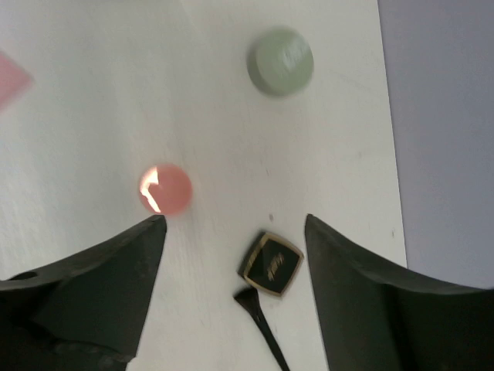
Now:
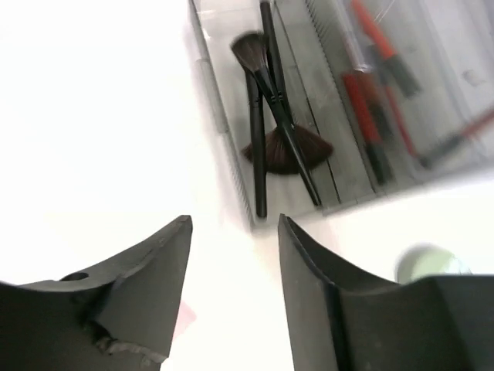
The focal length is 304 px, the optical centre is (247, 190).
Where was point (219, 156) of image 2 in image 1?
out of view
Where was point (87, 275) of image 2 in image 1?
on the gripper
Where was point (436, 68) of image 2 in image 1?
out of view
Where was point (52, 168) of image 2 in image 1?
out of view
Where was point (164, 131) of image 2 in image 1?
out of view
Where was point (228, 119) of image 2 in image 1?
out of view
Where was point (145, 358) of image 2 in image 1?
on the gripper
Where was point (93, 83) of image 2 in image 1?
out of view
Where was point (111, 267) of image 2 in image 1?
on the gripper
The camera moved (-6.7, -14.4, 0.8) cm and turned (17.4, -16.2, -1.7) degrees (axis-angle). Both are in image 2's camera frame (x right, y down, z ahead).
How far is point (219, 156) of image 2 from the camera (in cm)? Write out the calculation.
Same point in image 1: out of view, so can't triangulate
Depth by eye ≈ 38.7 cm
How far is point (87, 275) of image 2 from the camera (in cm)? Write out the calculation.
Same point in image 1: it moves with the camera, so can't triangulate
Depth by eye ≈ 7.6 cm
